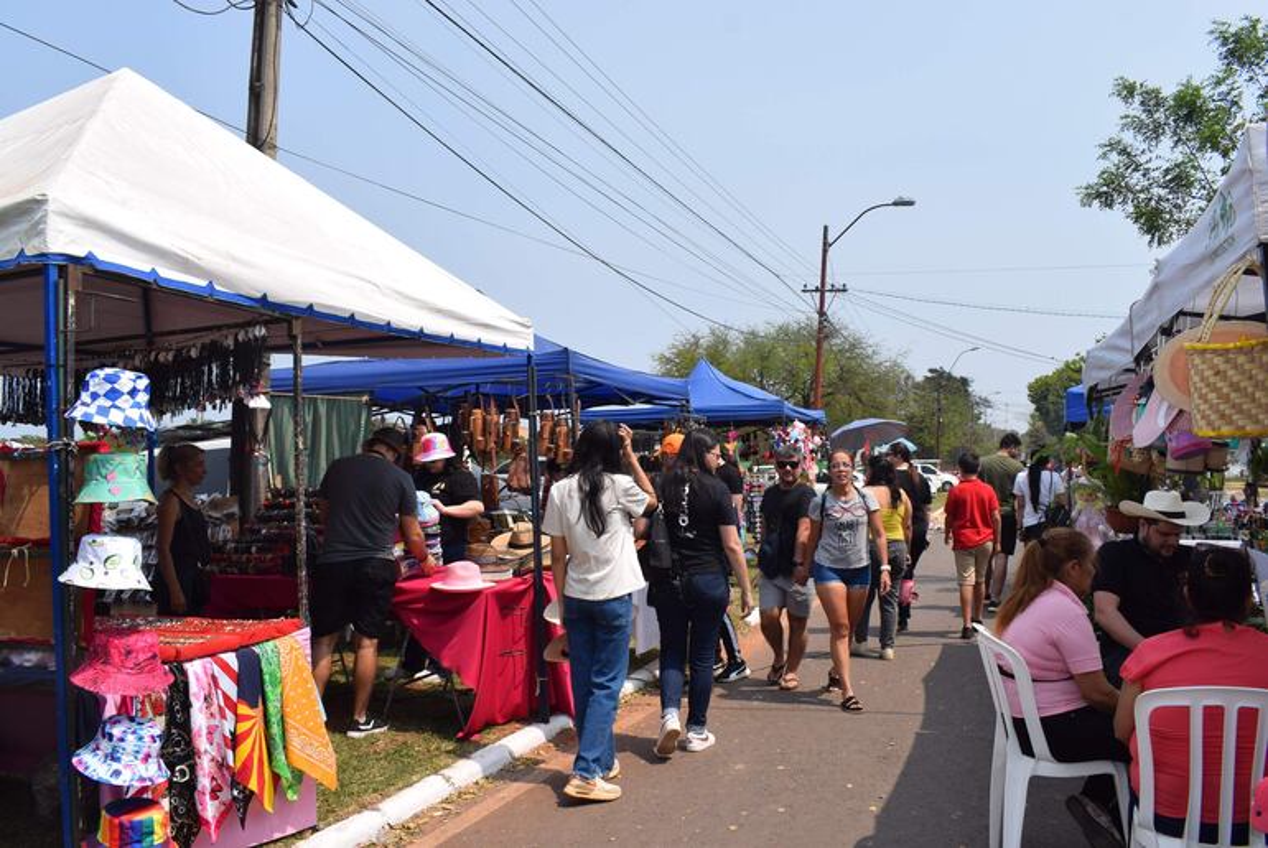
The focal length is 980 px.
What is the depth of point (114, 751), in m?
3.734
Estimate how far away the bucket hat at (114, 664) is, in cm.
378.5
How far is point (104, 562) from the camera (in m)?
3.729
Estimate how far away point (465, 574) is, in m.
6.109
